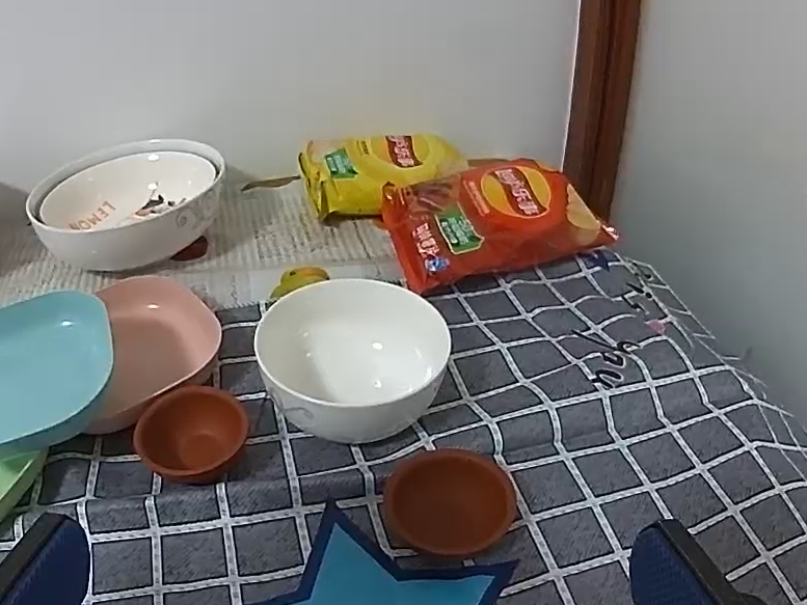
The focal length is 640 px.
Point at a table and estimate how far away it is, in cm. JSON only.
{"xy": [711, 421], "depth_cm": 40.4}
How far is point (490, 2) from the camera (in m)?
0.65
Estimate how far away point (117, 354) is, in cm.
46.9
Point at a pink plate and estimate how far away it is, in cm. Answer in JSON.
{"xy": [161, 333], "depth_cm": 48.4}
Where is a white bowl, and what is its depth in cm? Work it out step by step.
Position in the image: (353, 372)
Edge pixels: (257, 361), (449, 361)
Size in pixels = 449 - 257 = 192 px
Real size: about 12.0 cm
Distance from the camera = focal length * real size / size in pixels = 640 * 12.0 / 192 = 40.0 cm
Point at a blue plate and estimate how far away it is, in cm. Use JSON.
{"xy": [18, 375], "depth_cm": 40.5}
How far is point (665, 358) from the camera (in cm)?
44.0
